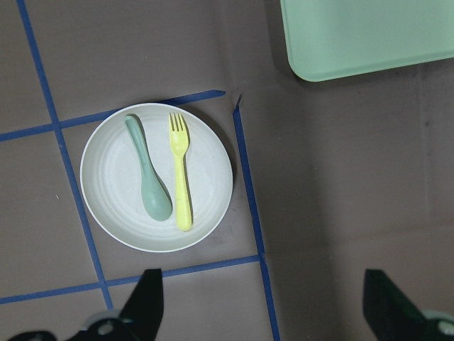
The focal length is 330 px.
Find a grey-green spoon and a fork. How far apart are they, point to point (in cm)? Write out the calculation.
Grey-green spoon: pixel (154, 198), depth: about 45.0 cm
Fork: pixel (179, 134), depth: about 43.1 cm
Difference in the image plane: about 9.2 cm
Depth difference = 45.0 - 43.1 = 1.9 cm
Total distance = sqrt(difference in the image plane^2 + depth difference^2) = sqrt(9.2^2 + 1.9^2) = 9.4 cm
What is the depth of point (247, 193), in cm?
46.3
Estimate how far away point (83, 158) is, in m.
0.424
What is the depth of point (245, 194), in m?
0.463
